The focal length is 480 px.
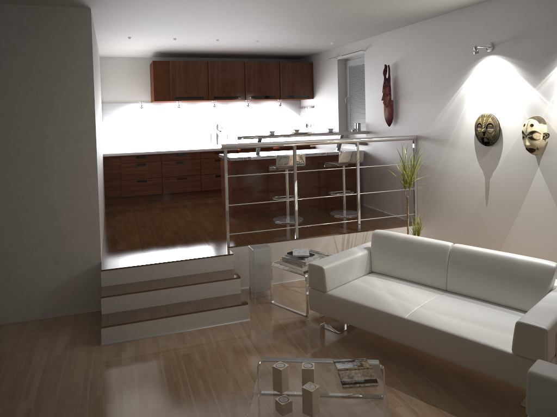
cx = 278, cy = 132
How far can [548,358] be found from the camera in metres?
2.62

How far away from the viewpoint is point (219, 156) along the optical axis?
6721 mm

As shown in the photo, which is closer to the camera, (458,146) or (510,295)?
(510,295)

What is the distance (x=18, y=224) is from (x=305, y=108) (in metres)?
5.44

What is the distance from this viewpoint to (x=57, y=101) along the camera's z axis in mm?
4285

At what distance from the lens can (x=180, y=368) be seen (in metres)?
3.39

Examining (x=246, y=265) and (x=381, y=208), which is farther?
(x=381, y=208)

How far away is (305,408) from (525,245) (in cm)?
268

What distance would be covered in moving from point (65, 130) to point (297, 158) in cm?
264

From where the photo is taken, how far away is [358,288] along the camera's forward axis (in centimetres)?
376

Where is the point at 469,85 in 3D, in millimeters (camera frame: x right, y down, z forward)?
(1892, -466, 4727)

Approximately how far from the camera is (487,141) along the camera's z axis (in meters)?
4.53

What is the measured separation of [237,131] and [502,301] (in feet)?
19.1

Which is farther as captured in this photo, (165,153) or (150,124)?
(150,124)

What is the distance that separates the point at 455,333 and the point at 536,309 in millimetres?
499

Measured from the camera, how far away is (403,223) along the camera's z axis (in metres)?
5.63

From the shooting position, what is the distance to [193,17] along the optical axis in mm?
4845

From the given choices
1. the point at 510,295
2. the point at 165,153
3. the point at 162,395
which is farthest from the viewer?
the point at 165,153

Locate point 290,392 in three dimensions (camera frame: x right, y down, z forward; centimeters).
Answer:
(7, 144, 263)

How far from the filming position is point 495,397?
2.95 metres

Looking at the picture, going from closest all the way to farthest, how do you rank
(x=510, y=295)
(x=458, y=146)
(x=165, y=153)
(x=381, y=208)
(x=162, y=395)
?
1. (x=162, y=395)
2. (x=510, y=295)
3. (x=458, y=146)
4. (x=381, y=208)
5. (x=165, y=153)

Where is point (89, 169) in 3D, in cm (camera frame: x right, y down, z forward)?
(-174, 34, 439)

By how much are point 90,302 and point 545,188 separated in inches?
163
